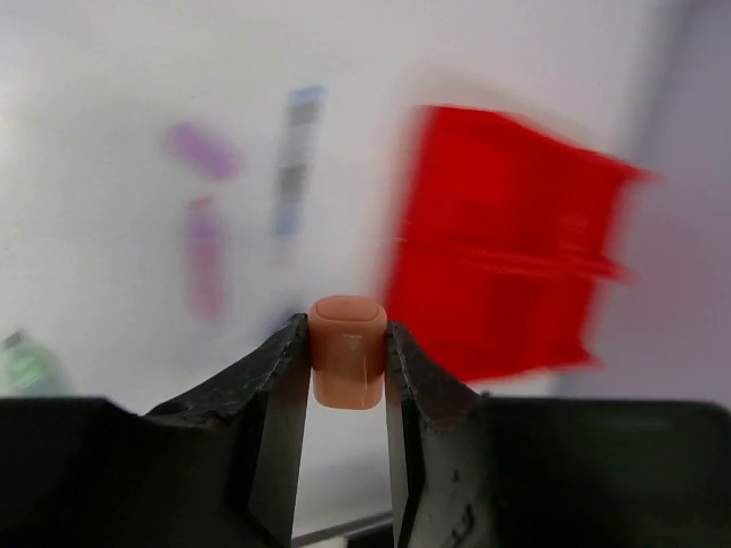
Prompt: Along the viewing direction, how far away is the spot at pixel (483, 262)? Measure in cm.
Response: 38.9 cm

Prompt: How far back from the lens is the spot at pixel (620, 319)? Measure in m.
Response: 0.643 m

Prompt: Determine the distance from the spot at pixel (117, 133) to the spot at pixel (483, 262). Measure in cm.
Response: 29.1 cm

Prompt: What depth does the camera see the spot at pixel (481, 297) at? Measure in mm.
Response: 507 mm

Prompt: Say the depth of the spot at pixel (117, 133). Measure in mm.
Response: 275 mm

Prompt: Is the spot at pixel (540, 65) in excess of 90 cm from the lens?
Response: nope

